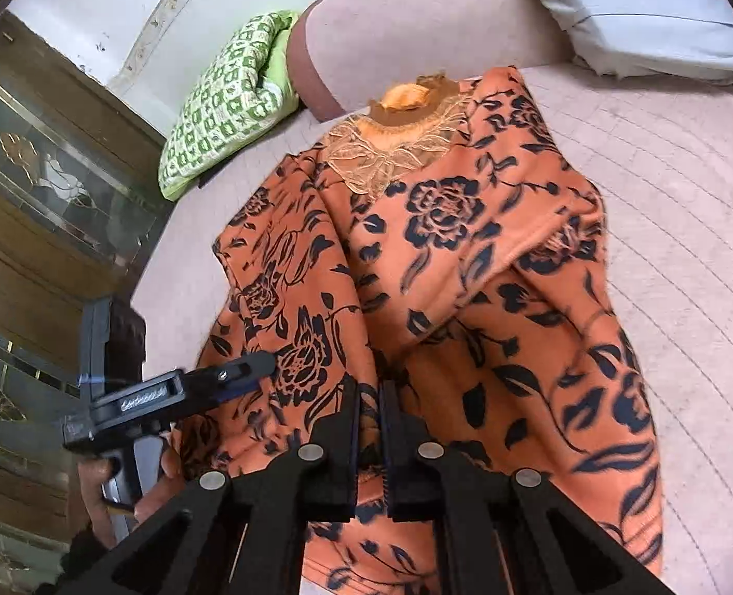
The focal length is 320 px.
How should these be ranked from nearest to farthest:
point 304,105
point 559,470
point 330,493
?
point 330,493
point 559,470
point 304,105

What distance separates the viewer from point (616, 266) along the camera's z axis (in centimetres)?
17.1

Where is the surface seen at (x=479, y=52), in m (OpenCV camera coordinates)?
(0.174, -0.373, 0.359)

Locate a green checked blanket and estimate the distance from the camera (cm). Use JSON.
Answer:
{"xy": [224, 107], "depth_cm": 54.7}

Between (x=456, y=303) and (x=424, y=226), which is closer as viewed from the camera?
(x=456, y=303)

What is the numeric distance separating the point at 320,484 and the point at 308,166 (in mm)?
407

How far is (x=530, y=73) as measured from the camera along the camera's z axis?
32.2cm

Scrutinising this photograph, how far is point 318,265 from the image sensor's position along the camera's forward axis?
234 millimetres

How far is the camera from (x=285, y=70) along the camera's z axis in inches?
21.09

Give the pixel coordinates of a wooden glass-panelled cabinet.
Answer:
[21, 210]

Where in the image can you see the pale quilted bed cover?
(696, 262)

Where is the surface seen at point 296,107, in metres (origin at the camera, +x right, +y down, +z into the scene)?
(-0.150, -0.410, 0.592)

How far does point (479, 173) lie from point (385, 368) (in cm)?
16.8

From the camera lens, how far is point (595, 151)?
217 mm

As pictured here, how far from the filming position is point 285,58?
536 millimetres

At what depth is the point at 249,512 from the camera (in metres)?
0.061

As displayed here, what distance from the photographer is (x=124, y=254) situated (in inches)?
37.91

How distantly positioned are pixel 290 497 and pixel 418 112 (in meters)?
0.407

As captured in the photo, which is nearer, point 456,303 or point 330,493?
point 330,493

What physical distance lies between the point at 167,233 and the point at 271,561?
0.917 meters

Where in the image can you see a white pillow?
[644, 8]
